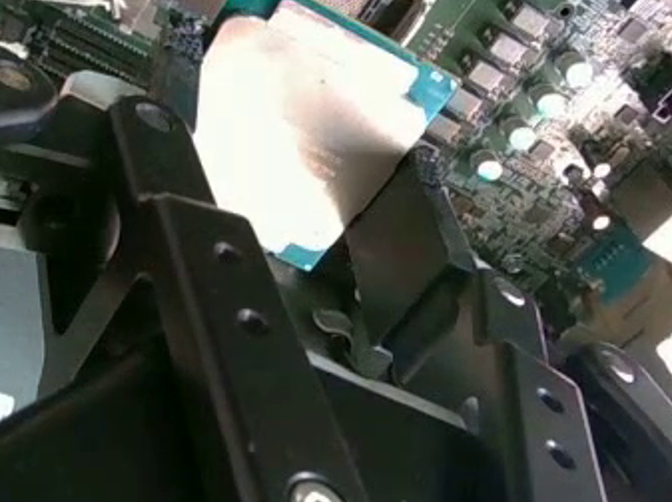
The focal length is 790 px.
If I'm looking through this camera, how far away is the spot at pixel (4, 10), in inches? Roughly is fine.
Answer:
roughly 9 inches
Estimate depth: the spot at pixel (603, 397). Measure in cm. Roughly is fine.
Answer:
roughly 12 centimeters
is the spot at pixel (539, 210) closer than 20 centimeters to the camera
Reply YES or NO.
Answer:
NO
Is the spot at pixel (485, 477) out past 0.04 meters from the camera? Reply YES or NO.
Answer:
YES
